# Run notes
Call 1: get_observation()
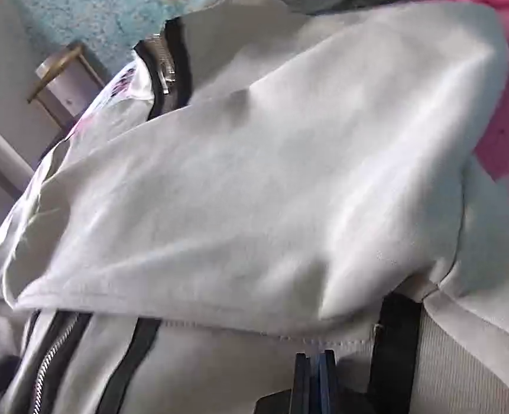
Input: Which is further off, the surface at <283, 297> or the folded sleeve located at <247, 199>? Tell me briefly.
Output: The folded sleeve located at <247, 199> is more distant.
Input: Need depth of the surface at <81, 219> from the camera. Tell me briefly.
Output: 262 mm or so.
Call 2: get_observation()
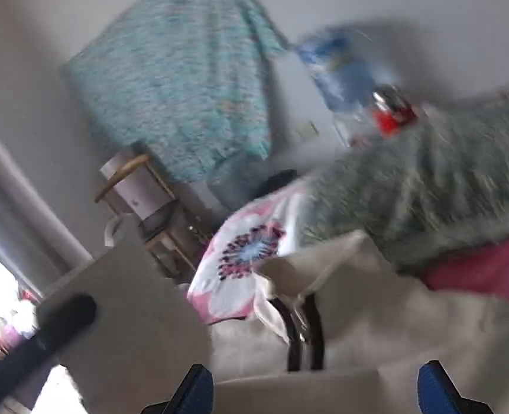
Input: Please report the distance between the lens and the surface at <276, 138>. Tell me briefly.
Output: Somewhere near 1924 mm.
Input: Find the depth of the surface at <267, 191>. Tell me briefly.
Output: About 1928 mm.
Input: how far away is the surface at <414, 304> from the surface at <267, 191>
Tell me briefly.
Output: Roughly 1607 mm.
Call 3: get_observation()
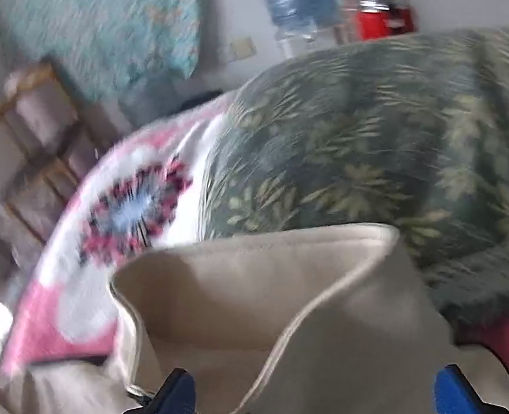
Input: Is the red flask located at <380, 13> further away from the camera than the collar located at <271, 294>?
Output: Yes
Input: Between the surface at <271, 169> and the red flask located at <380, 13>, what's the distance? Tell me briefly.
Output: approx 348 mm
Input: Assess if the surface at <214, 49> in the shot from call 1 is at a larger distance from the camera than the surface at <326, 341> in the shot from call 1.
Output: Yes
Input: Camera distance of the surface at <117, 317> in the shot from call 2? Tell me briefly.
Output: About 191 mm.
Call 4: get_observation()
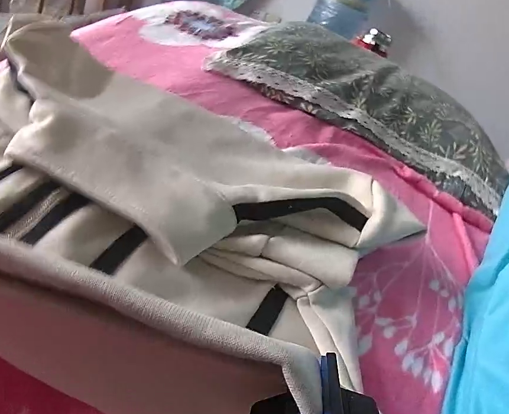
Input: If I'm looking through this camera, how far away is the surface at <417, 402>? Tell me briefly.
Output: I'd say 232 mm.
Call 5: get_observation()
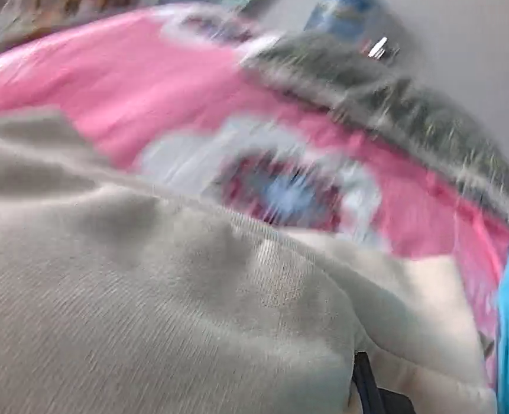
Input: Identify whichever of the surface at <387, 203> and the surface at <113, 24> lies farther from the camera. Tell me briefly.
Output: The surface at <113, 24> is deeper.
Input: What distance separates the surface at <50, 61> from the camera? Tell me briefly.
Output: 378 mm.
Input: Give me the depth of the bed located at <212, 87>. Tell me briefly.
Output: The depth is 443 mm.
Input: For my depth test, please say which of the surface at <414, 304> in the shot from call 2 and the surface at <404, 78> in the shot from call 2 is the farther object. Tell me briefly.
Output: The more distant is the surface at <404, 78> in the shot from call 2.
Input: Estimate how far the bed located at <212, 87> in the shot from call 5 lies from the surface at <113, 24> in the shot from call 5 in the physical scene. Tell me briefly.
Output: Somewhere around 248 mm.
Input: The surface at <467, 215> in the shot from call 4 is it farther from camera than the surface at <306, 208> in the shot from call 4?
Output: Yes
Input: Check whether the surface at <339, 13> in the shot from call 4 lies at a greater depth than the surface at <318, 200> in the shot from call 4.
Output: Yes
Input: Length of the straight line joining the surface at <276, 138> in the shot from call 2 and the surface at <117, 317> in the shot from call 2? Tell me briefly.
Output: Around 1795 mm.
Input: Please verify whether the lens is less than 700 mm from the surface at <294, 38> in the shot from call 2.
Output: No
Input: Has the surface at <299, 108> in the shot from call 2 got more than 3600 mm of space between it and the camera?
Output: No
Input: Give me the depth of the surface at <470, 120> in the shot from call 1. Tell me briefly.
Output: 117 mm from the camera.
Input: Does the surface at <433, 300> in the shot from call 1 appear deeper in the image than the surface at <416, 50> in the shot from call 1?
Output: No
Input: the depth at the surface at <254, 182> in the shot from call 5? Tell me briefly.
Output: Looks like 339 mm.
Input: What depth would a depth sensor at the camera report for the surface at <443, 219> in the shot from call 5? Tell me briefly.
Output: Close to 443 mm.
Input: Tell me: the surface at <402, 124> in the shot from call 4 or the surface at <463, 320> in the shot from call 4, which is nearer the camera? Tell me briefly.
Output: Closer: the surface at <463, 320> in the shot from call 4
